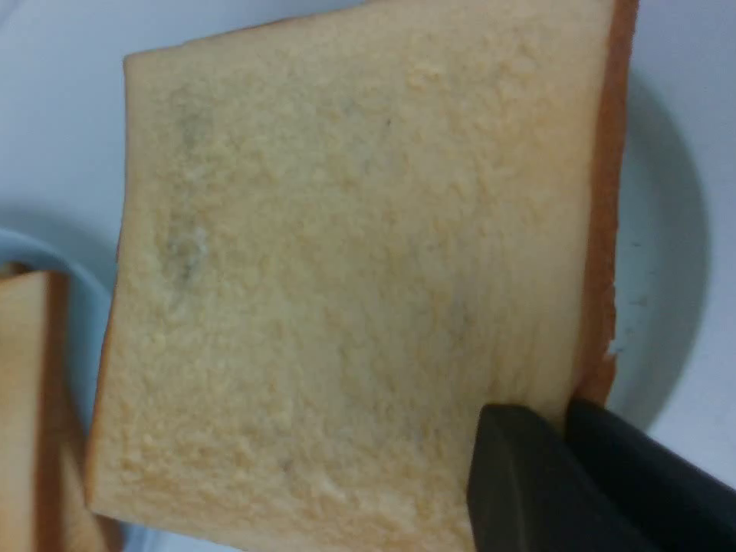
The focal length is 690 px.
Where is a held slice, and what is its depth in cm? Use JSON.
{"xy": [359, 268], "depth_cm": 13.2}
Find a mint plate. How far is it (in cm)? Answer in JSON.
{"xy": [658, 268], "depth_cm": 23.0}
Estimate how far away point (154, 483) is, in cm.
14.9
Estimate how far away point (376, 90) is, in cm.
13.3
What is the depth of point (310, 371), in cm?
13.5
